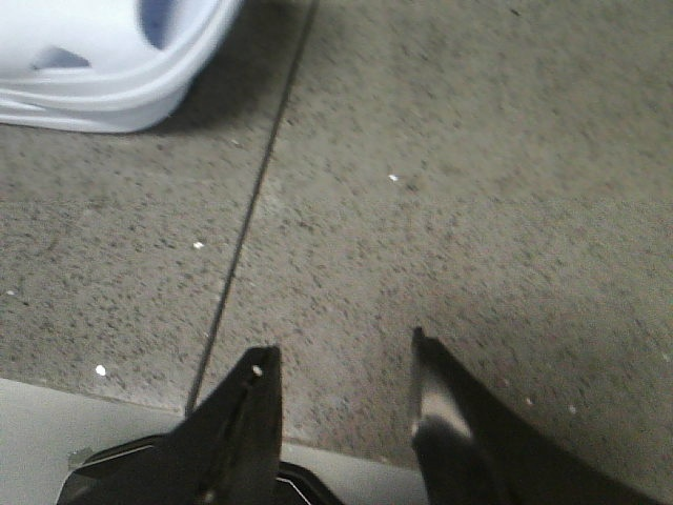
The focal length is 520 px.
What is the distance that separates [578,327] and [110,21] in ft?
0.861

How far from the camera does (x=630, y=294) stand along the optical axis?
261mm

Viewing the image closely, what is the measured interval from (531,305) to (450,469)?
0.191 metres

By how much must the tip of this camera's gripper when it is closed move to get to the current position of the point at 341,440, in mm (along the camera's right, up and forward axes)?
(1, -63, 130)

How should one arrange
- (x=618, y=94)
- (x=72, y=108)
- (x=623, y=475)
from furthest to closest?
(x=618, y=94) > (x=72, y=108) > (x=623, y=475)

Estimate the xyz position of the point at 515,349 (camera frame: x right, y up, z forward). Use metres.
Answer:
(0.089, -0.054, 0.255)

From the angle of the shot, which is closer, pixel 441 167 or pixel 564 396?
pixel 564 396

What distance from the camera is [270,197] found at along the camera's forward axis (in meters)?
0.289

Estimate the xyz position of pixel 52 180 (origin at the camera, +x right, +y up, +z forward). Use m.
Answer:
(-0.162, 0.034, 0.301)

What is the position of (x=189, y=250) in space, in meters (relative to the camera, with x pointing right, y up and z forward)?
(-0.078, -0.006, 0.282)

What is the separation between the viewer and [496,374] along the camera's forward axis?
252mm

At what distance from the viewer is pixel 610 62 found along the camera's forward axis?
0.304 m

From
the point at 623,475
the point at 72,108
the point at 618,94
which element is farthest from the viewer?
the point at 618,94

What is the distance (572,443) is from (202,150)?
9.59 inches

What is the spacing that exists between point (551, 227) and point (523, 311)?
49mm

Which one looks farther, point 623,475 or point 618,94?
point 618,94

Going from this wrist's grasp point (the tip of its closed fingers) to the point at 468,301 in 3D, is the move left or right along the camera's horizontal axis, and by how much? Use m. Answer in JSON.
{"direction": "right", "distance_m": 0.066}

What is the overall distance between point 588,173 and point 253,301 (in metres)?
0.192

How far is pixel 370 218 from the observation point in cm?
28.1

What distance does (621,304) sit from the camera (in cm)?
25.9

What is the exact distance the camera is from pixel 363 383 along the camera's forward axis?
254mm

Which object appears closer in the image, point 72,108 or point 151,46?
point 151,46

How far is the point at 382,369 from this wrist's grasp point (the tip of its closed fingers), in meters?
0.145

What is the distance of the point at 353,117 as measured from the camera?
0.301 metres

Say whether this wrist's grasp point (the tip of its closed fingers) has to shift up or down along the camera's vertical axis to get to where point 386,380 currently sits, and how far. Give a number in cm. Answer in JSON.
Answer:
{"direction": "down", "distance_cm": 3.7}

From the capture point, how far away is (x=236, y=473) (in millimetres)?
80

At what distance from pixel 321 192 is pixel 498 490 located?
0.234 metres
